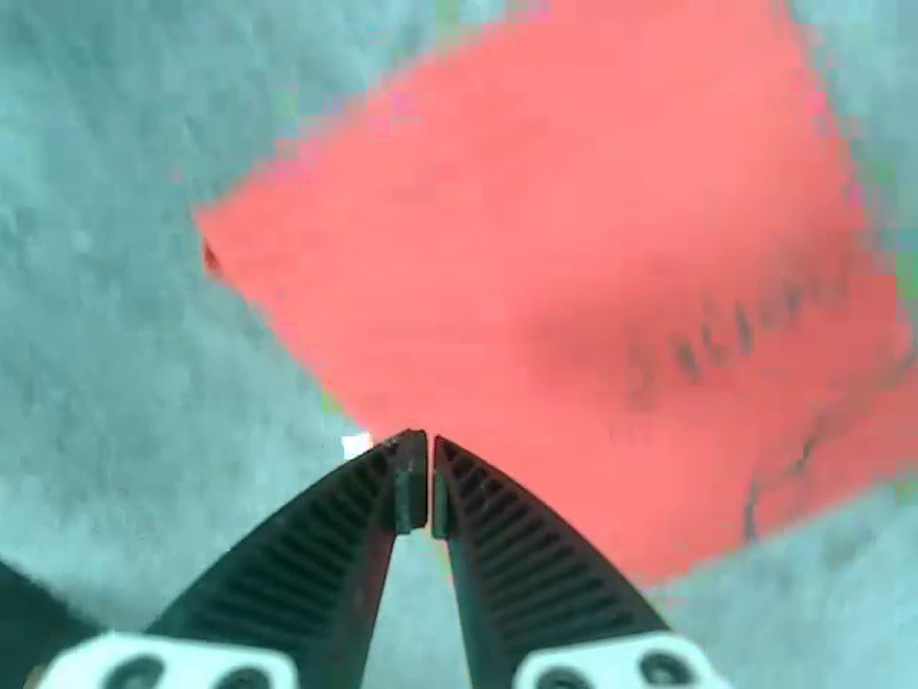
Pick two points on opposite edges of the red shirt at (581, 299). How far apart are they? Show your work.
Actual size ≈ 16.4 cm
Edge pixels: (344, 410), (852, 175)
Size in the image = √((852 - 344)² + (410 - 175)²) = 560 px
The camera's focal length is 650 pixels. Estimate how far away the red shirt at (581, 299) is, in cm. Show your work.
Distance = focal length × actual size / size in the image = 650 × 16.4 / 560 = 19.0 cm
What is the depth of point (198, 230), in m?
0.188
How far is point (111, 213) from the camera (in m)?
0.186
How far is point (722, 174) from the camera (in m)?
0.177
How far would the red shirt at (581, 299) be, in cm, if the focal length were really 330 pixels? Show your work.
Distance = focal length × actual size / size in the image = 330 × 16.4 / 560 = 9.7 cm
